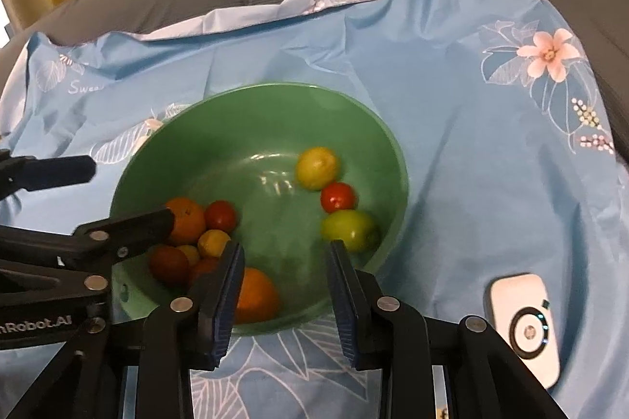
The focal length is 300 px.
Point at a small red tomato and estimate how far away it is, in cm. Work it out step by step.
Location: (338, 197)
Edges: (320, 200), (355, 193)
Size in pixels = √((355 − 320)² + (200 − 193)²) = 36 px
Physical size ≈ 2.8 cm
Depth = focal length × physical size ÷ size in pixels = 300 × 2.8 ÷ 36 = 23.3 cm
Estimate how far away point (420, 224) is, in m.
0.225
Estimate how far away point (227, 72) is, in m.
0.423
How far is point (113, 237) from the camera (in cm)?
10.1
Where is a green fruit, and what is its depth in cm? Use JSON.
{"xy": [350, 230], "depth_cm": 20.0}
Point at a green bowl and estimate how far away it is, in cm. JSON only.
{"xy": [391, 150], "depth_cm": 19.4}
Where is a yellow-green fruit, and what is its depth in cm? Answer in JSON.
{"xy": [317, 168], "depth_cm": 24.2}
